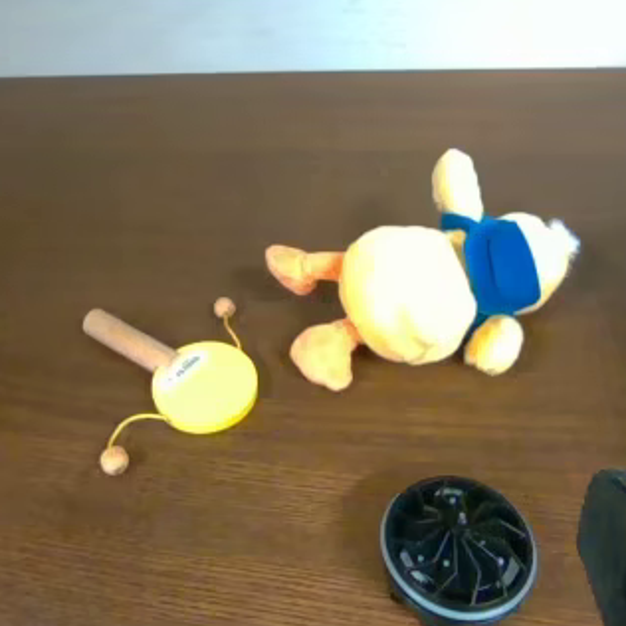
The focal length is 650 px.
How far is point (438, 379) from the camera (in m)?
0.308
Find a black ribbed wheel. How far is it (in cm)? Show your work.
Location: (458, 539)
Edge pixels: (383, 555), (535, 555)
Size in the image = 535 − 383 = 152 px
Actual size ≈ 5.1 cm
Depth = focal length × actual size ÷ size in the image = 650 × 5.1 ÷ 152 = 21.8 cm
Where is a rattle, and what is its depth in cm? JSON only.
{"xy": [207, 371], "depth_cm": 30.9}
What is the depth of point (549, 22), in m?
0.549
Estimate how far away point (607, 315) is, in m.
0.330
